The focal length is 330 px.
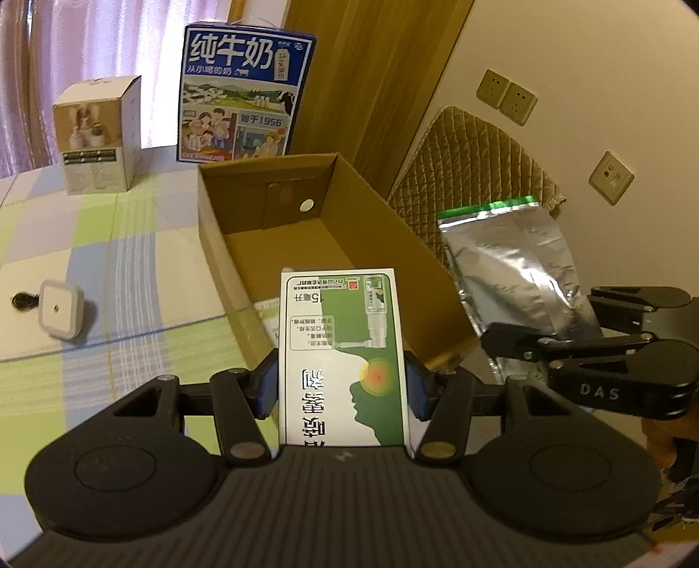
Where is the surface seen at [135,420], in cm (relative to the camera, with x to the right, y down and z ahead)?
(-5.0, 3.4, 6.1)

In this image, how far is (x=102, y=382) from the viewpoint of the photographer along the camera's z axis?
27.9 centimetres

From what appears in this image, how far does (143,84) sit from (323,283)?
146.2 cm

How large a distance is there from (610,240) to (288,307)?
736mm

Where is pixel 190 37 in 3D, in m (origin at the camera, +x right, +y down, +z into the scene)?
(-0.256, -0.400, 0.387)

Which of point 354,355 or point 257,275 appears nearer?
point 354,355

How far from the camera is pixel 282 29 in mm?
428

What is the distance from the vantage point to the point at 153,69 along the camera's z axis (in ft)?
3.23

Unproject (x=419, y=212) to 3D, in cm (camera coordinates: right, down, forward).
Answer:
(21.5, -19.2, 91.2)

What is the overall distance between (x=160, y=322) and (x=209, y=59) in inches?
16.87

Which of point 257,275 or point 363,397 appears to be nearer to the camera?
point 363,397

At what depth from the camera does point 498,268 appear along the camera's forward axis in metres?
0.19

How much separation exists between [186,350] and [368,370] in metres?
0.29

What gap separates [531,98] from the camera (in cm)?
61.0

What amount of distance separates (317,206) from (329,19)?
438 millimetres

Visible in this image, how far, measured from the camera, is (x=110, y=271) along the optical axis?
0.37 meters

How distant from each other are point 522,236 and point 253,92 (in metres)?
0.50

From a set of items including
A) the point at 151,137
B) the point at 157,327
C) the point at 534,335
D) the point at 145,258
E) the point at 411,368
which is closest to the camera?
the point at 411,368

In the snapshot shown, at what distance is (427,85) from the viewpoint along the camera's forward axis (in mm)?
814

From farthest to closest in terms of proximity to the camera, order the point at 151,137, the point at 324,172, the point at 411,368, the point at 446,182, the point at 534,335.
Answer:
the point at 151,137, the point at 446,182, the point at 324,172, the point at 534,335, the point at 411,368

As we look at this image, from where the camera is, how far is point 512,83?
635 millimetres

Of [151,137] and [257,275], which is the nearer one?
[257,275]

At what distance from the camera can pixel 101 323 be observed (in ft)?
1.05
